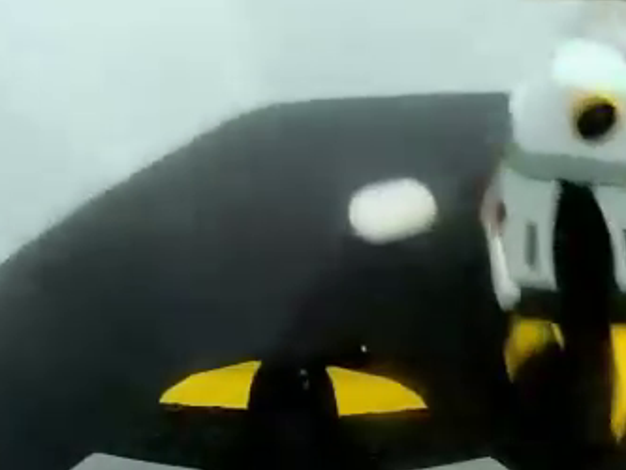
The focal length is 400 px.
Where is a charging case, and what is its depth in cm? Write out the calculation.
Location: (393, 209)
Edges: (348, 219), (435, 202)
Apparent size = sqrt((435 - 348)^2 + (219 - 202)^2) = 89 px
Physical size ≈ 6.4 cm
Distance = focal length * physical size / apparent size = 400 * 6.4 / 89 = 28.8 cm
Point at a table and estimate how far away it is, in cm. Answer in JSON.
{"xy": [149, 286], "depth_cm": 28.5}
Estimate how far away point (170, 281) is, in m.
0.288
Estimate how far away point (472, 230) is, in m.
0.257
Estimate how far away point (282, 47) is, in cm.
71.5
